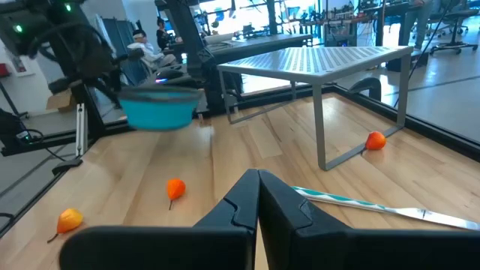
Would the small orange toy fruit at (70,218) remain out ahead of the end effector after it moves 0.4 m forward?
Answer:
no
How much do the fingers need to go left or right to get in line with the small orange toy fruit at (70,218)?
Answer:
26 cm left, more or less.
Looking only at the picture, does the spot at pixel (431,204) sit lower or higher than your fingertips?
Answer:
The spot at pixel (431,204) is lower in the picture.
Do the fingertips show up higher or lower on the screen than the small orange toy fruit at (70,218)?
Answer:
In the image, the fingertips appear higher than the small orange toy fruit at (70,218).
